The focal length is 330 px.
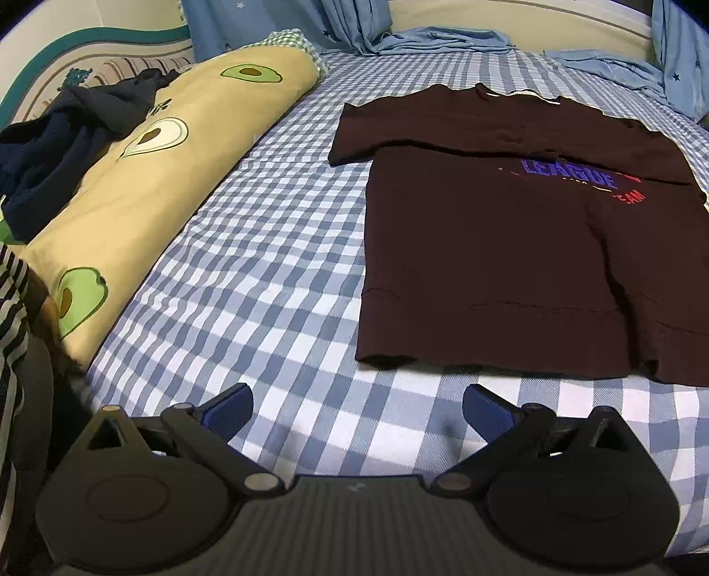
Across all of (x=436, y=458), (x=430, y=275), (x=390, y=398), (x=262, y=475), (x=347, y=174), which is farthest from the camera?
(x=347, y=174)

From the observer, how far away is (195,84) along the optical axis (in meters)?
0.538

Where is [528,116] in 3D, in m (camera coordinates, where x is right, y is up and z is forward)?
(0.320, 0.360, 0.486)

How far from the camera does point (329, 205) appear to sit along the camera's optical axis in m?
0.403

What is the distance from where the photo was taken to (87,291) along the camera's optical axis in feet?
1.044

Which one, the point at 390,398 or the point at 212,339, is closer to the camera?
the point at 390,398

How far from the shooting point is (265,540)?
0.043 metres

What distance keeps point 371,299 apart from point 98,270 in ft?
1.179

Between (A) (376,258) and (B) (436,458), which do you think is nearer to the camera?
(B) (436,458)

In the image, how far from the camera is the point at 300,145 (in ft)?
1.744

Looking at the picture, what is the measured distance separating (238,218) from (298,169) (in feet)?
0.422

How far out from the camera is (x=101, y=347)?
33.6 centimetres

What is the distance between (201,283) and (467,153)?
1.295ft

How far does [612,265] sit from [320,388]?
296mm

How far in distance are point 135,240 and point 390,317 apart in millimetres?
360

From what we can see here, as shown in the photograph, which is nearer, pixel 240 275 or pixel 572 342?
pixel 572 342

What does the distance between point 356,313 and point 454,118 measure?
1.407 feet

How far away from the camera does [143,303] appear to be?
0.364 m

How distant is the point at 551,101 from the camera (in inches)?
21.03

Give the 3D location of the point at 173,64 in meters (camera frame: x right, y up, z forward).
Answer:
(-0.821, 1.070, 0.986)

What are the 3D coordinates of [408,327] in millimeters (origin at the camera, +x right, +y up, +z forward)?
(38, -16, 254)

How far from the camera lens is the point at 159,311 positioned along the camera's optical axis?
0.350 metres

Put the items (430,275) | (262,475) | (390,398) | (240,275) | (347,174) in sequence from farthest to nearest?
(347,174) → (240,275) → (430,275) → (390,398) → (262,475)
